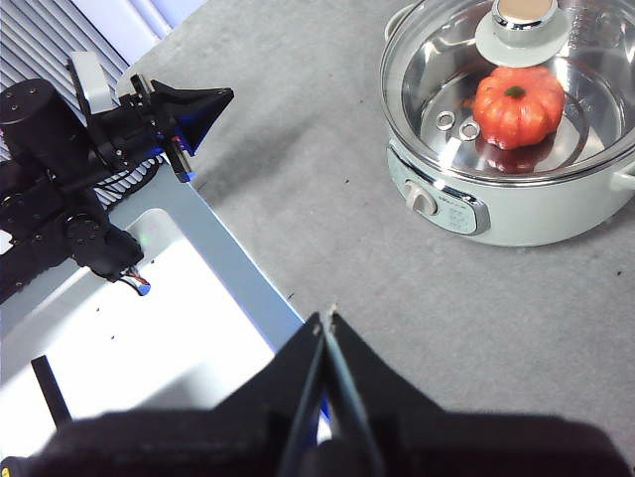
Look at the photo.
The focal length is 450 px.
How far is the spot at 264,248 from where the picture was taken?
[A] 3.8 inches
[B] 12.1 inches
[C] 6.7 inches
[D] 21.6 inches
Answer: D
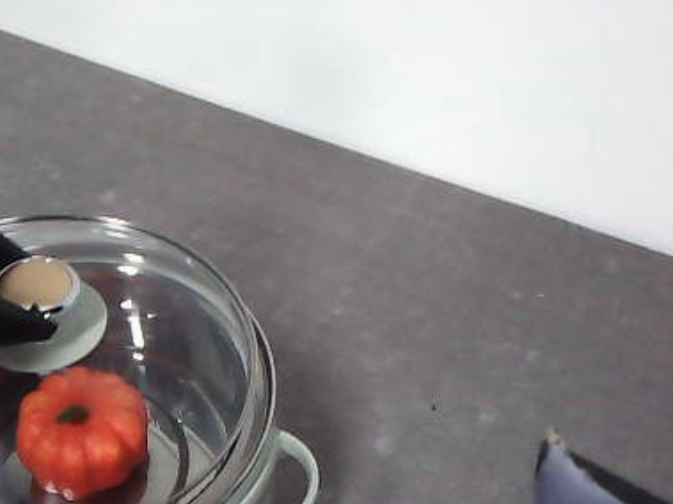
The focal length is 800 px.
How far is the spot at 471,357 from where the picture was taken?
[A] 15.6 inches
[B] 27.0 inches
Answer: B
